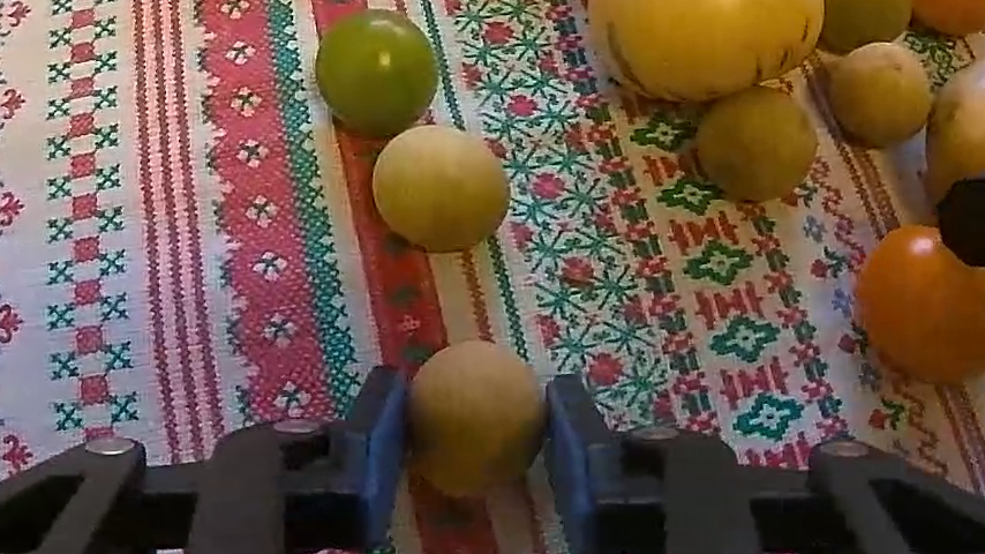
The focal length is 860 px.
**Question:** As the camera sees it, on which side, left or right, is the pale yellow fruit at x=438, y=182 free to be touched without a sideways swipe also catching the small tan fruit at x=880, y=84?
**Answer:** left

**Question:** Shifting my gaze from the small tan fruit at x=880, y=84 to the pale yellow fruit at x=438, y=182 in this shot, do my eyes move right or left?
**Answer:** left

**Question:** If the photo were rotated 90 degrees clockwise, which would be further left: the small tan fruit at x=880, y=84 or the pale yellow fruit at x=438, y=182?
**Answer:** the pale yellow fruit

